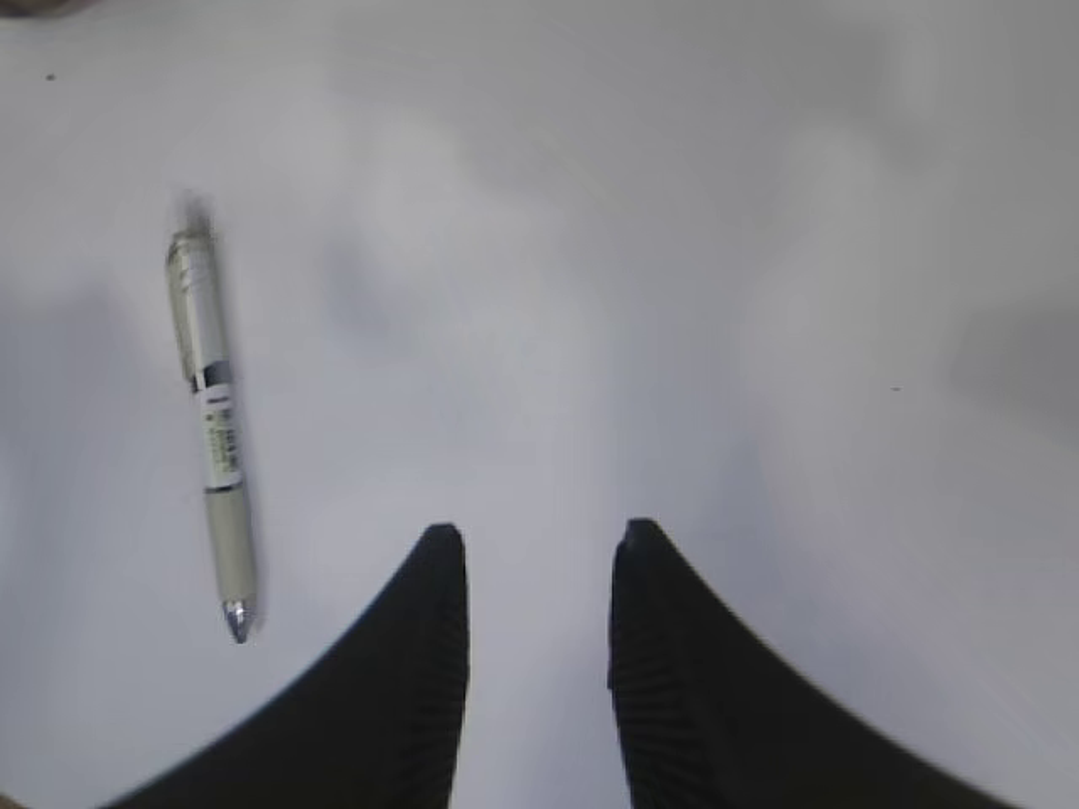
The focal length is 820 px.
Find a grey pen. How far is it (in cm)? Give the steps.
Position in the image: (193, 260)
Opposite edges: (184, 213), (240, 643)
Apparent span = √((240 - 184)² + (643 - 213)²) = 434 px
True span ≈ 14.6 cm
Depth = focal length × true span / apparent span = 820 × 14.6 / 434 = 27.6 cm
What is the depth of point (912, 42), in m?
0.236
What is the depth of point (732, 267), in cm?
25.0
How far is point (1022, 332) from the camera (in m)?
0.239
